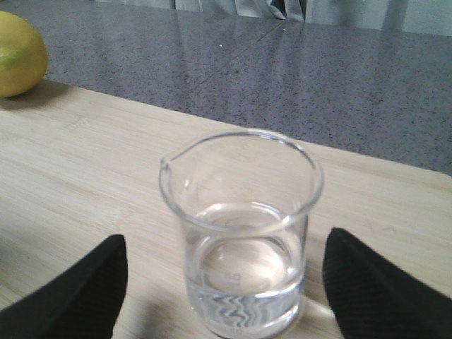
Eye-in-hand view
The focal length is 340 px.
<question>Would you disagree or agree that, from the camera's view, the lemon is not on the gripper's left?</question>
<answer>disagree</answer>
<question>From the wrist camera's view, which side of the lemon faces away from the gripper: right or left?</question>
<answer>left</answer>
